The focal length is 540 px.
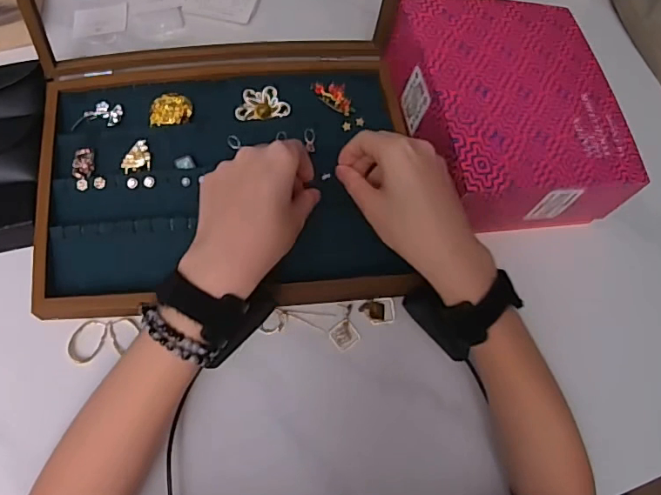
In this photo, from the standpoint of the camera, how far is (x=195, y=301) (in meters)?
0.33

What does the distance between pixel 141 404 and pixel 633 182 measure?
1.547ft

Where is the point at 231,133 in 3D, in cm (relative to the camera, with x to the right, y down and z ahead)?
(-9.2, -11.0, 49.9)

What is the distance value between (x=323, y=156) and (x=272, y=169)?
0.14 meters

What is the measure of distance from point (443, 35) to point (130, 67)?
31.2 cm

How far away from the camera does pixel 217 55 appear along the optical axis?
508mm

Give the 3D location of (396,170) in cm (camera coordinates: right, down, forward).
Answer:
(5.0, -5.6, 39.0)

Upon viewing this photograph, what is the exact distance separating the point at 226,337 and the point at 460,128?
0.834 ft

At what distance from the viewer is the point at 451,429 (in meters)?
0.45

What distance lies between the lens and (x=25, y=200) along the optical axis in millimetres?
431

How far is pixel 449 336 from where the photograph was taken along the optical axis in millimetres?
417

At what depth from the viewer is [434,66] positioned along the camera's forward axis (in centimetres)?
45.5

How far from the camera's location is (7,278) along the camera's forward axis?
0.42 metres

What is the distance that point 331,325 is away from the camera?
468 millimetres

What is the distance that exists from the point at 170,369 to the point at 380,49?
0.39m

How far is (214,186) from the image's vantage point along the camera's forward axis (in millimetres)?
375

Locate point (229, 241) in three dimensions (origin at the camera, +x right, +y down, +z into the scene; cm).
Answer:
(-6.7, -0.4, 35.2)
